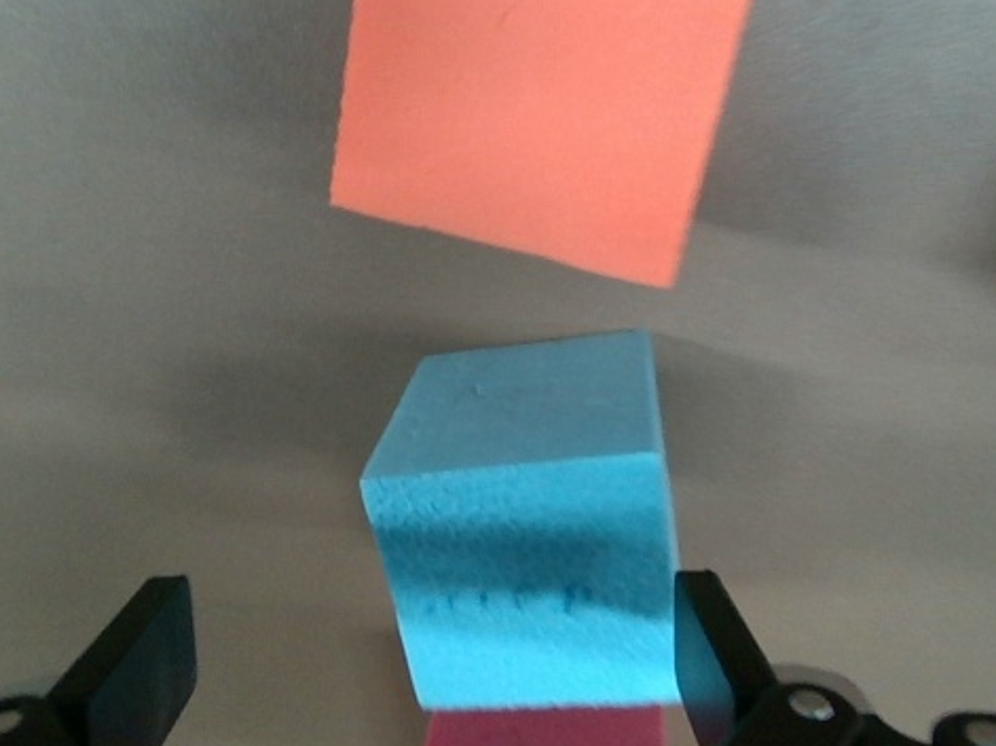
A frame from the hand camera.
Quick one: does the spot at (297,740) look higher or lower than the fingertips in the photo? The spot at (297,740) is lower in the photo.
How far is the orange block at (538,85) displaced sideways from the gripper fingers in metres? Looks like 0.018 meters to the right.
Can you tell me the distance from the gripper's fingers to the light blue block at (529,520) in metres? I'd put it at 0.028 meters.
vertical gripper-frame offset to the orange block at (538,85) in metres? Move 0.095 meters up.
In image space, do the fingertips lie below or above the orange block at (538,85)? The fingertips appear below the orange block at (538,85) in the photo.
